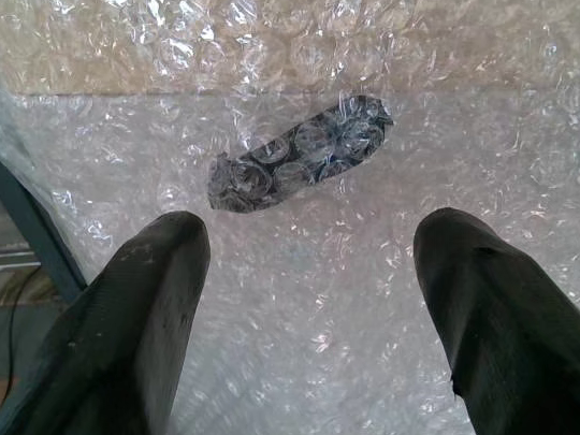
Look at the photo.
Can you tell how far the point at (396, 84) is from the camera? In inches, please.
4.1in
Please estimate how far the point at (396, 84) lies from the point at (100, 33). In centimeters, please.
7.1cm
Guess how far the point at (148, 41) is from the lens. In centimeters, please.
10.1cm
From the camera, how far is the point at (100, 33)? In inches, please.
3.9in
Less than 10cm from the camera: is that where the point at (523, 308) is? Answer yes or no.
yes
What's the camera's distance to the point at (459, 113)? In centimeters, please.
10.8cm
